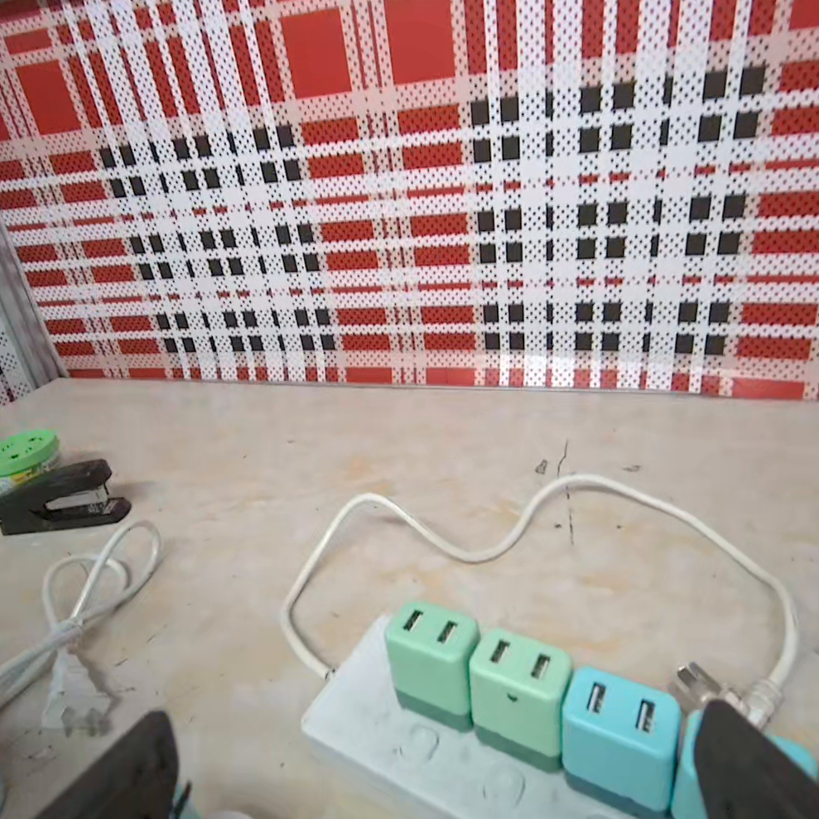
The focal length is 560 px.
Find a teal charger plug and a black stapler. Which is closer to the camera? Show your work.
Teal charger plug: at (620, 719), depth: about 20.5 cm
Black stapler: at (63, 502), depth: about 49.6 cm
Compare the depths: 20.5 < 49.6
Answer: teal charger plug
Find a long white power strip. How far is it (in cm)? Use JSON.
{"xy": [515, 808], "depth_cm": 22.7}
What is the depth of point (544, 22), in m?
0.52
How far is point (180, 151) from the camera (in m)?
0.68
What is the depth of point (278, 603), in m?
0.39
